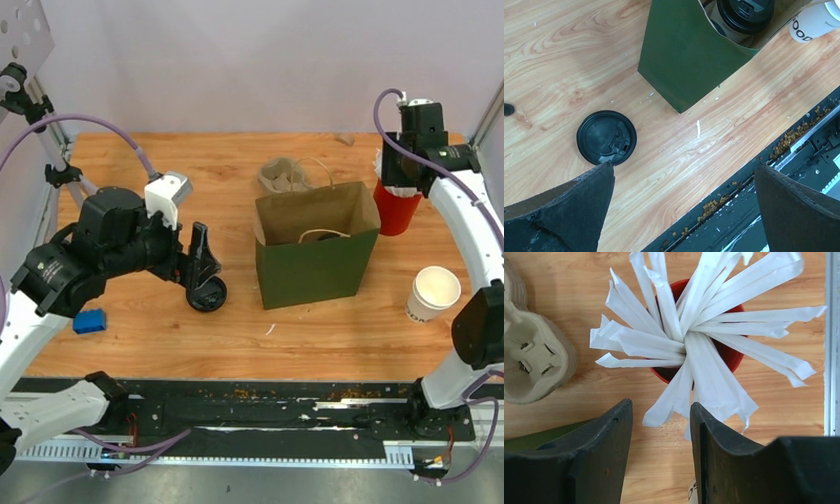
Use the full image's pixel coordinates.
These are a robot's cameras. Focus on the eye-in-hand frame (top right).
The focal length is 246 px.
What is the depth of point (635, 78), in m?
0.43
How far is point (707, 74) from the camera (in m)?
0.26
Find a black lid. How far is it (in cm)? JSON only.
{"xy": [607, 137], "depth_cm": 39.8}
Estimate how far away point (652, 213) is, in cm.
42.3
